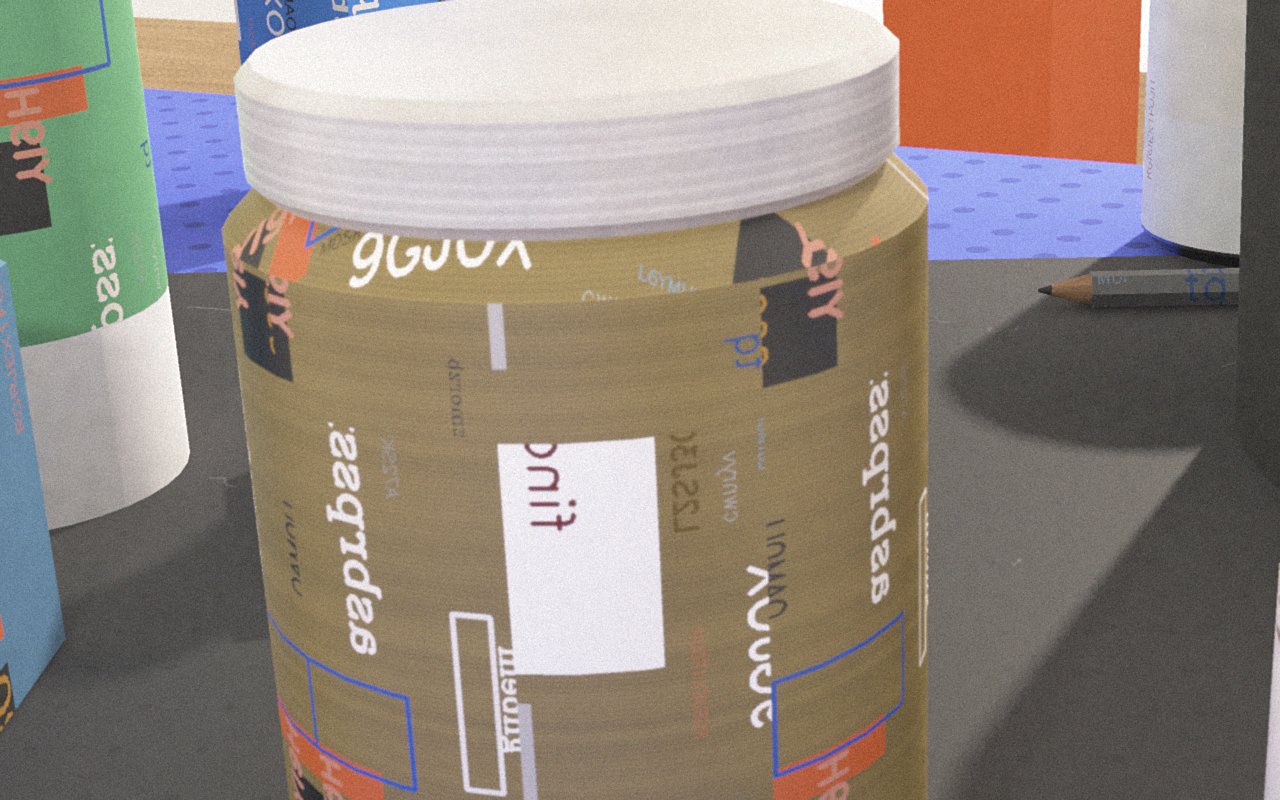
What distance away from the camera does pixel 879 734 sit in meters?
0.24

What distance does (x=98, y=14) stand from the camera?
408 mm

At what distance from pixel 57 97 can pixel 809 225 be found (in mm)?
230

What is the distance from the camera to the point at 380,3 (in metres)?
0.64

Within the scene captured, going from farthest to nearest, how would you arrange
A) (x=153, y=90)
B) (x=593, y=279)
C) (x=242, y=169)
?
(x=153, y=90), (x=242, y=169), (x=593, y=279)

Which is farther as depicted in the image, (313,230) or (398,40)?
(398,40)

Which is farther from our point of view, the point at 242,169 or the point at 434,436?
the point at 242,169

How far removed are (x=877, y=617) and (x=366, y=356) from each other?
0.07 m

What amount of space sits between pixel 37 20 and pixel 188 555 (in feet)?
0.36

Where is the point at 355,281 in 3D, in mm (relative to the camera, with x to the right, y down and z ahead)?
(-30, -13, 216)

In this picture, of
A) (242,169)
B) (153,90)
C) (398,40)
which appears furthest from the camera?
(153,90)

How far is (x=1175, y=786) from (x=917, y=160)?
420 mm

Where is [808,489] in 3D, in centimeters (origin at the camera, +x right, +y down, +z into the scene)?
(1.9, 1.0, 22.5)

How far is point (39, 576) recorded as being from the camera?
1.180ft

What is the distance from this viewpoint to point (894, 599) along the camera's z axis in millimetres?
242

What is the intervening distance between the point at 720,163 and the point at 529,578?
0.05 meters

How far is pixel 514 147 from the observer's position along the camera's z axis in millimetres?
207

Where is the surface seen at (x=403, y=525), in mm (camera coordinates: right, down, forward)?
(-26, 14, 222)

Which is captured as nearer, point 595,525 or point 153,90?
point 595,525

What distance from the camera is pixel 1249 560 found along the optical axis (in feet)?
1.25

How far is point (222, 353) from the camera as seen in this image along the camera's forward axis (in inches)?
20.91

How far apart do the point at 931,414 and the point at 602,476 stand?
10.19 inches

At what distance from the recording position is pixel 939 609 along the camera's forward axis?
36.9 cm
